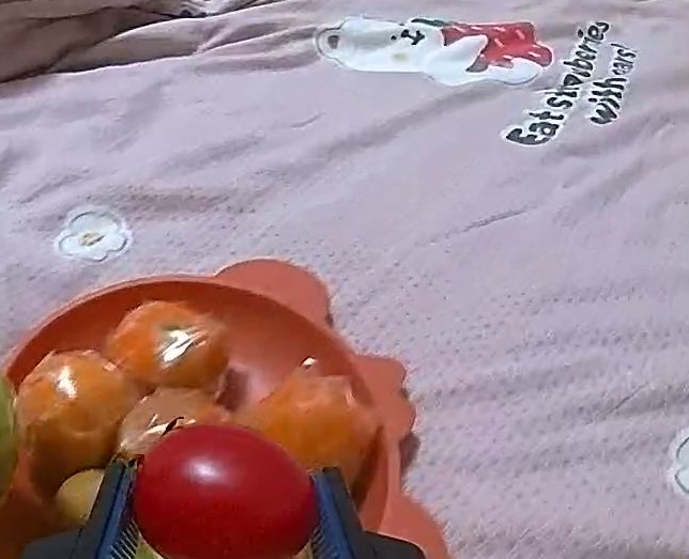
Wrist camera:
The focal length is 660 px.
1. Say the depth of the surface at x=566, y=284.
264 mm.
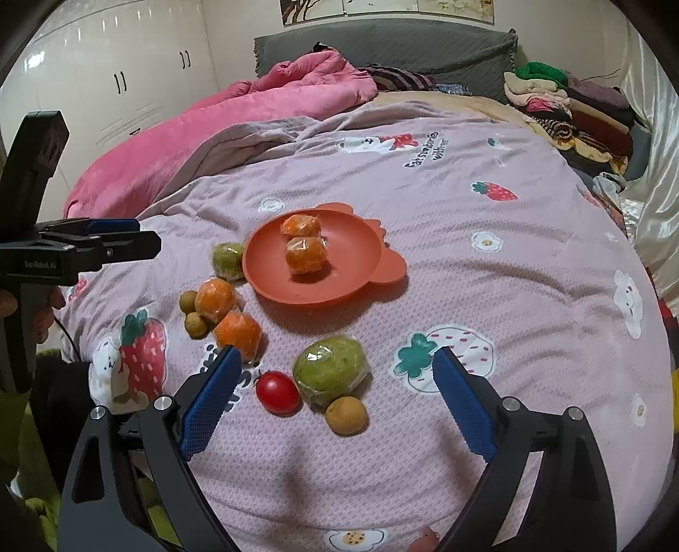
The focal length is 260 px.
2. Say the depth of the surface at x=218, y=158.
429 mm.
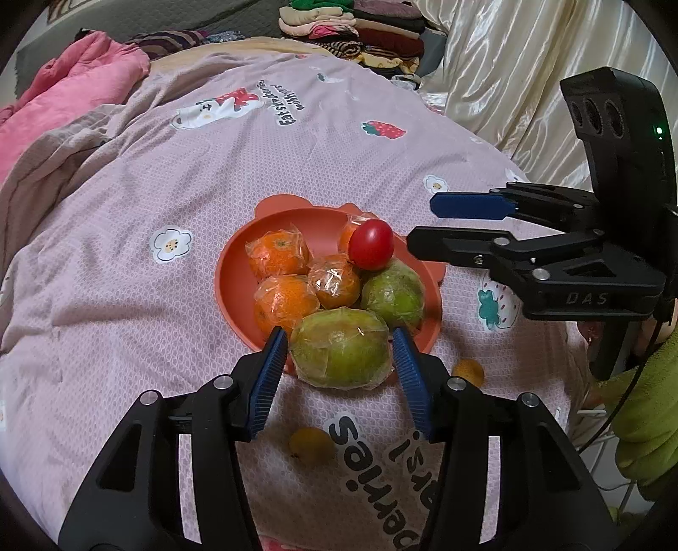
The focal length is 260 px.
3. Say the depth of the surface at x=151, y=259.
158 mm.
